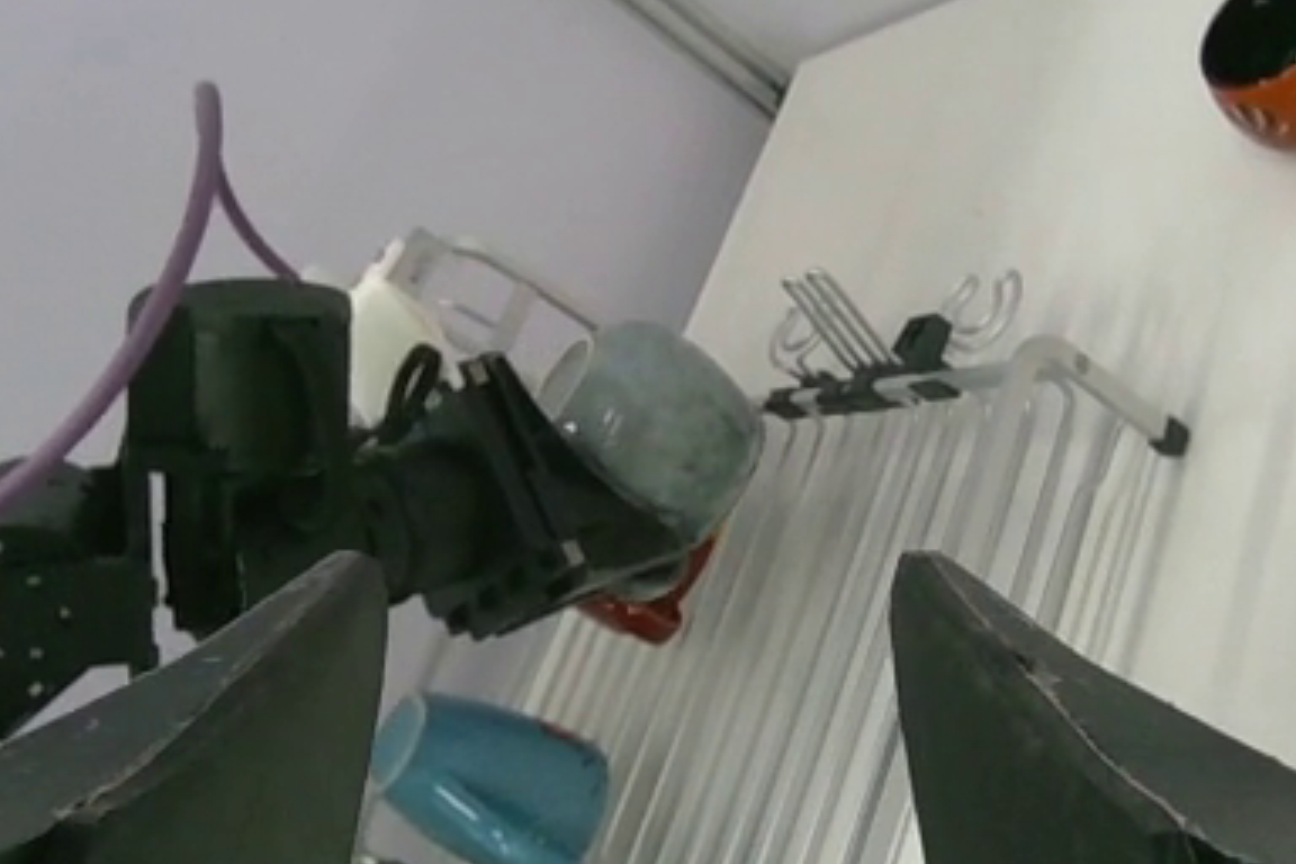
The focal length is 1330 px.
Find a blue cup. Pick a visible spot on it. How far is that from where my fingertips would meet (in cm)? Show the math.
Where the fingertips would meet: pixel (634, 579), depth ≈ 14.9 cm
Blue cup: pixel (491, 784), depth ≈ 63.4 cm
Ahead = object depth - fingertip depth = 63.4 - 14.9 = 48.5 cm
Right of the fingertips ≈ -8.1 cm
Down from the fingertips ≈ 16.5 cm
Straight-line distance = sqrt(ahead^2 + right^2 + down^2) = sqrt(48.5^2 + (-8.1)^2 + 16.5^2) = 51.9 cm
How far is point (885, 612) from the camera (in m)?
0.642
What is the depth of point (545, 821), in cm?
63.4
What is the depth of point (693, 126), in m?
1.047
